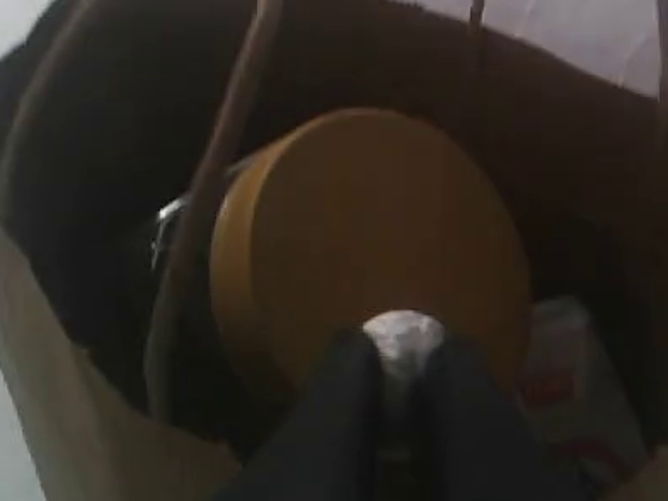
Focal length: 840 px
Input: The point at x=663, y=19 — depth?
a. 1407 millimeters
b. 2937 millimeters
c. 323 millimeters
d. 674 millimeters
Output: d
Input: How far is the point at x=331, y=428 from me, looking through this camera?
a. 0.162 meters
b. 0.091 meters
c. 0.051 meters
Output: b
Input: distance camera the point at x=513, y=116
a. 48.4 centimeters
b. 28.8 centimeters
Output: b
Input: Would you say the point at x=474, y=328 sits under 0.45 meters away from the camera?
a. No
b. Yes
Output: b
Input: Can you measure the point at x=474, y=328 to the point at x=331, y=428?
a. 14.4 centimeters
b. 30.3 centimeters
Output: a
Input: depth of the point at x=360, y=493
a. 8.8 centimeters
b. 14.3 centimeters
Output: a
